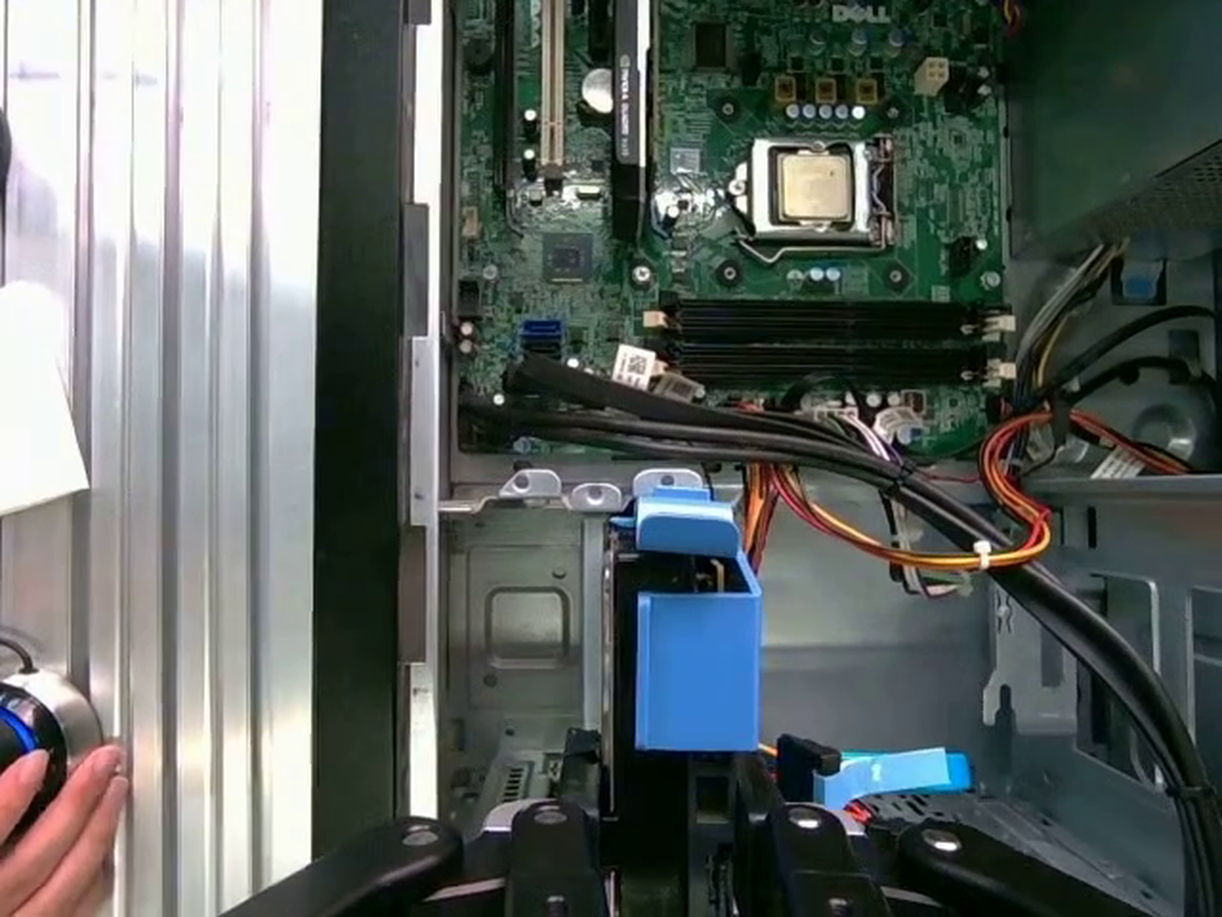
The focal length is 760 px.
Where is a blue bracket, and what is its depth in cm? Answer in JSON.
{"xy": [697, 639], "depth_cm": 12.1}
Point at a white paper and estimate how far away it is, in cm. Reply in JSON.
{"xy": [41, 453], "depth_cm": 33.5}
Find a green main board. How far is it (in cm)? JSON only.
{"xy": [948, 153], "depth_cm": 33.9}
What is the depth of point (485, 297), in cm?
32.7
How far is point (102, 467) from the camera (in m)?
0.339
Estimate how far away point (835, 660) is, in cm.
34.4
